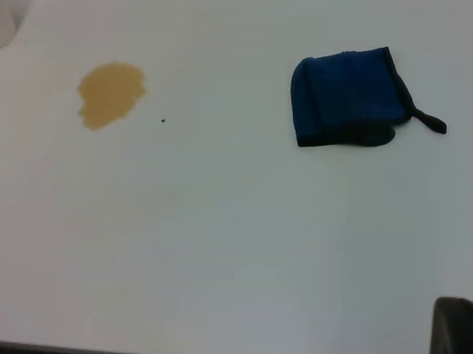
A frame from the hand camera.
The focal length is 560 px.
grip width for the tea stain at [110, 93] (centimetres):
7.9
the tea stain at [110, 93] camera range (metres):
0.618
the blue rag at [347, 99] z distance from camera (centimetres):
59.6
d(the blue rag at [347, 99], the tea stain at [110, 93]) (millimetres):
259
